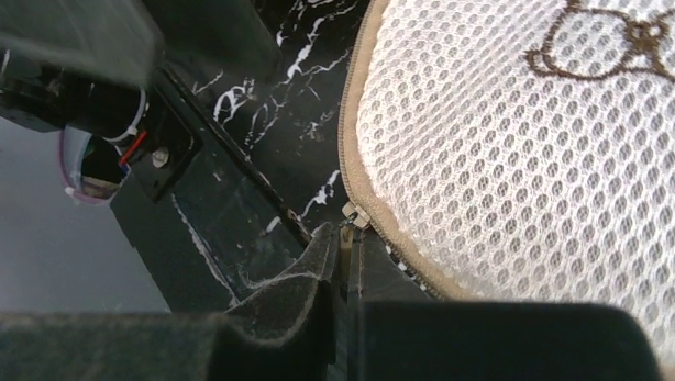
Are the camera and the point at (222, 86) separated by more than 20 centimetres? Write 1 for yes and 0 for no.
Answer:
1
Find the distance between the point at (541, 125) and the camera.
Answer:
Approx. 0.127 metres.
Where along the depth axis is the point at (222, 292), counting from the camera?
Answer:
Approx. 0.357 metres.
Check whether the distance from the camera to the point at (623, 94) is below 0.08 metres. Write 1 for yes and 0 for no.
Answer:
0
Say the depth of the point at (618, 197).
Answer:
Approx. 0.111 metres.
